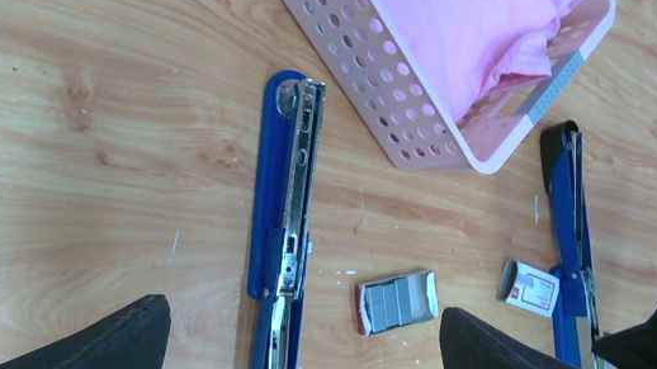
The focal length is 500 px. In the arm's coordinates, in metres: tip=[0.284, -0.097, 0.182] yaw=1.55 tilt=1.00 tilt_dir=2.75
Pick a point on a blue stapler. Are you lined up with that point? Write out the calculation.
Blue stapler: pixel (292, 97)
Where the gripper would land if lowered vertically: (164, 286)
Error right in the image ~ 0.072 m
Error up in the image ~ 0.124 m
Image right, in the arm's axes = (cos(yaw), sin(yaw)) = (cos(1.55), sin(1.55)) = (0.021, 1.000)
Image up, in the arm's axes = (-sin(yaw), cos(yaw)) = (-1.000, 0.021)
Move = error right * image right + error up * image up = 0.072 * (0.021, 1.000) + 0.124 * (-1.000, 0.021) = (-0.122, 0.075) m
Target = tip + move = (0.284, -0.097) + (-0.122, 0.075) = (0.162, -0.022) m
Length of the move = sqrt((-0.122)**2 + 0.075**2) = 0.143 m
Lined up (within 0.02 m)? 0.143 >= 0.02, so no
